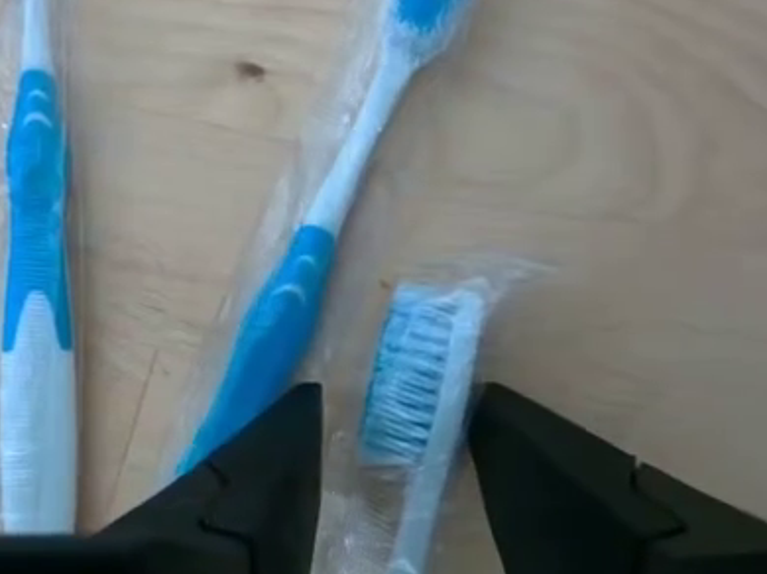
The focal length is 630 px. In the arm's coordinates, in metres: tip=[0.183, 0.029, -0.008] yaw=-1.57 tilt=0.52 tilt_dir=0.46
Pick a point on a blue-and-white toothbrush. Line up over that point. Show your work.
Blue-and-white toothbrush: pixel (427, 344)
Going straight down, the gripper lands at: (399, 403)
Error right in the image ≈ 0.005 m
Error up in the image ≈ 0.010 m
Image right, in the arm's axes = (cos(yaw), sin(yaw)) = (cos(-1.57), sin(-1.57)) = (0.001, -1.000)
Image up, in the arm's axes = (-sin(yaw), cos(yaw)) = (1.000, 0.001)
Move = error right × image right + error up × image up = 0.005 × (0.001, -1.000) + 0.010 × (1.000, 0.001) = (0.010, -0.005) m
Target = tip + move = (0.183, 0.029) + (0.010, -0.005) = (0.193, 0.024) m
Length of the move = √(0.010² + (-0.005)²) = 0.011 m
Lined up to begin with (within 0.02 m)? 0.011 < 0.02, so yes
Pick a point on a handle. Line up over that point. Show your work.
Handle: pixel (280, 323)
Going straight down, the gripper lands at: (399, 403)
Error right in the image ≈ -0.023 m
Error up in the image ≈ 0.014 m
Image right, in the arm's axes = (cos(yaw), sin(yaw)) = (cos(-1.57), sin(-1.57)) = (0.001, -1.000)
Image up, in the arm's axes = (-sin(yaw), cos(yaw)) = (1.000, 0.001)
Move = error right × image right + error up × image up = -0.023 × (0.001, -1.000) + 0.014 × (1.000, 0.001) = (0.014, 0.023) m
Target = tip + move = (0.183, 0.029) + (0.014, 0.023) = (0.197, 0.052) m
Length of the move = √(0.014² + 0.023²) = 0.027 m
Lined up to begin with (within 0.02 m)? 0.027 ≥ 0.02, so no
